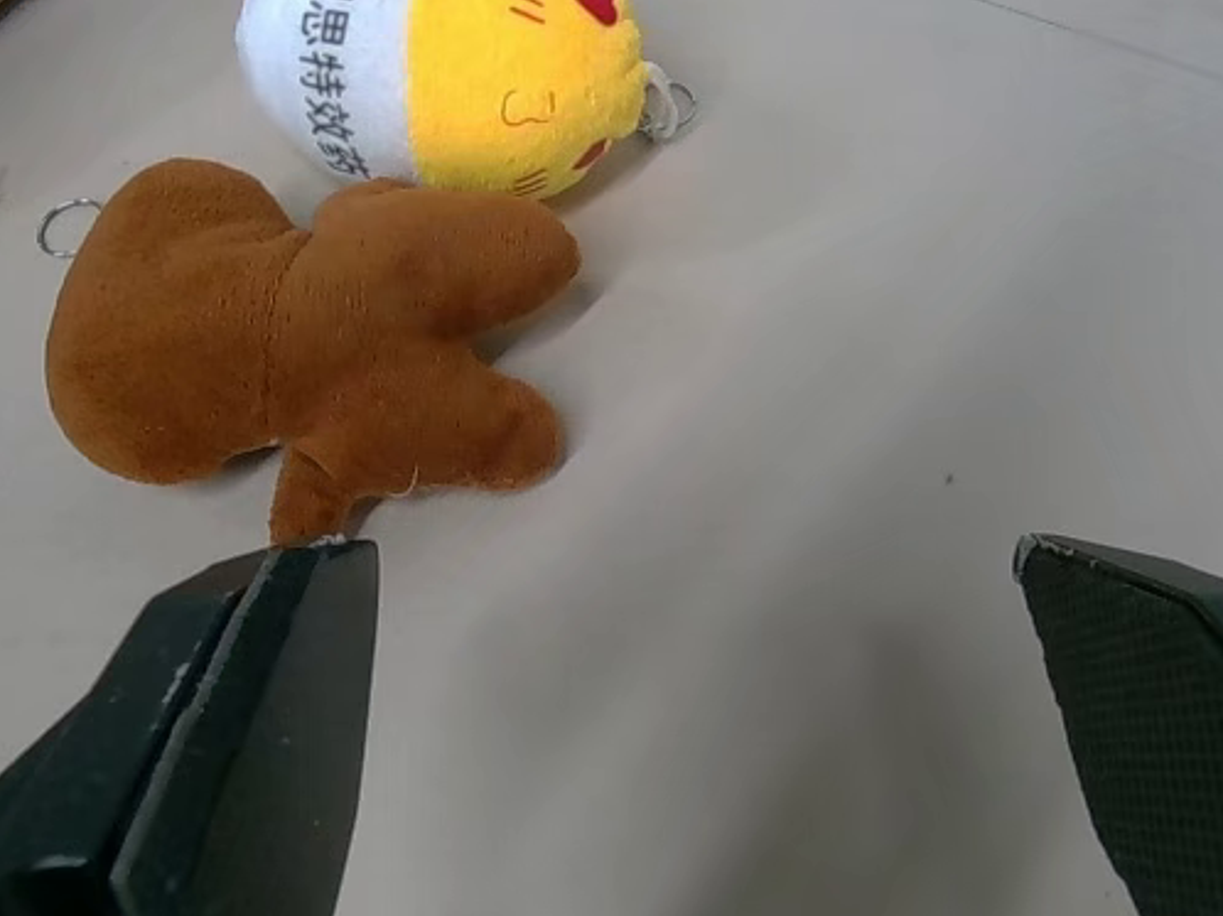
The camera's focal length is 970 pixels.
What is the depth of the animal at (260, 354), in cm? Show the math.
Physical size ≈ 9.4 cm
Opposite edges: (50, 332), (528, 384)
Size in pixels = √((528 - 50)² + (384 - 332)²) = 481 px
Depth = focal length · physical size / size in pixels = 970 · 9.4 / 481 = 19.0 cm
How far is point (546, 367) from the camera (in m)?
0.21
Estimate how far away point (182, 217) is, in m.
0.19
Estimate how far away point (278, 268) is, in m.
0.18
